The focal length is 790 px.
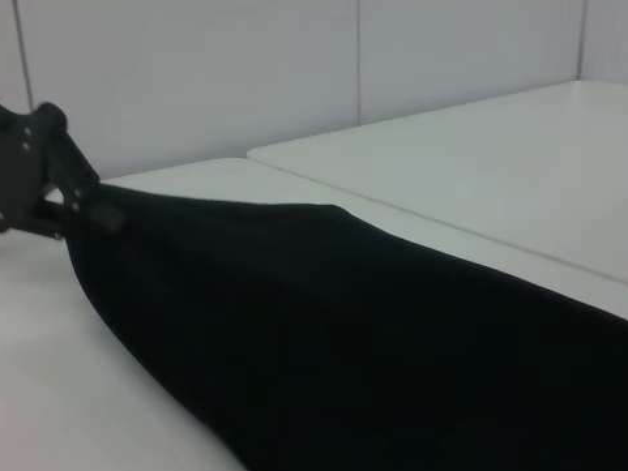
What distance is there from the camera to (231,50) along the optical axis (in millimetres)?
829

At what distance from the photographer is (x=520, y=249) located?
1.804 feet

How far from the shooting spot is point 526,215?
0.618 metres

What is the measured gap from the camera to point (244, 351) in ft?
1.358

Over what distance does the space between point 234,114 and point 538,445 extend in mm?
592

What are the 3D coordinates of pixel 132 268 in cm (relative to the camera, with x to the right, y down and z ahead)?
(-11.3, 2.0, 49.3)

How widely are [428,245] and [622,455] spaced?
251 millimetres

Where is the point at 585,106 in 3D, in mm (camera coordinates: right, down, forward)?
(341, -163, 1006)

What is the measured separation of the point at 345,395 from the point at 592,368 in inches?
4.75

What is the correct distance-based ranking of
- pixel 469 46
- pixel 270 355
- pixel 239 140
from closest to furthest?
1. pixel 270 355
2. pixel 239 140
3. pixel 469 46

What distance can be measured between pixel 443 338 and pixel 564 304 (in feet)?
0.272

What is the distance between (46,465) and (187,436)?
0.059 metres

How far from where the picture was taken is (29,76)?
2.341ft

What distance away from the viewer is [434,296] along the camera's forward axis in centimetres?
46.5

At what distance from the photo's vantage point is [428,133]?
35.52 inches

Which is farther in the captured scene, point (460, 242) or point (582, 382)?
point (460, 242)

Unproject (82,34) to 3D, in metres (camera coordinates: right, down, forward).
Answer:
(-0.215, -0.187, 0.731)

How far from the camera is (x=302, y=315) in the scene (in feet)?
1.457

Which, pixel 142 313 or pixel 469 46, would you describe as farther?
pixel 469 46

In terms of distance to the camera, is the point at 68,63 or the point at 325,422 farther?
the point at 68,63

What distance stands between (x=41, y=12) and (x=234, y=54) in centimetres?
20.5

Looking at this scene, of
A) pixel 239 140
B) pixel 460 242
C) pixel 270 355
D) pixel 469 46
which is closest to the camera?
pixel 270 355

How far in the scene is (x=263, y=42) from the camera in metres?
0.849
